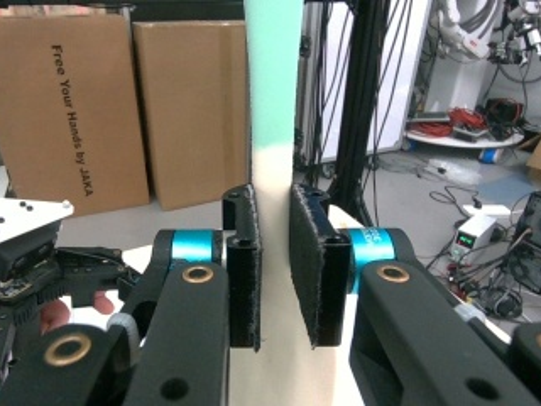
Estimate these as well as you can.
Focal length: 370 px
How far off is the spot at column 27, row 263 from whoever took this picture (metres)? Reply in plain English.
The depth of the spot at column 27, row 263 is 0.259 metres.
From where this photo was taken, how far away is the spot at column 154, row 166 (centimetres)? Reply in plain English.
In this image, the depth of the spot at column 154, row 166 is roughly 171.6 centimetres.
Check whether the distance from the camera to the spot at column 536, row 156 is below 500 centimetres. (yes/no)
yes
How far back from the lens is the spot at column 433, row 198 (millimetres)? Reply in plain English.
Seen from the camera, the spot at column 433, row 198 lies at a depth of 2138 millimetres.
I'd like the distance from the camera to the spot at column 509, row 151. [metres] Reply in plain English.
Looking through the camera, the spot at column 509, row 151 is about 2.753 metres away.
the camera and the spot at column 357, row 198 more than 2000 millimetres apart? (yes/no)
no
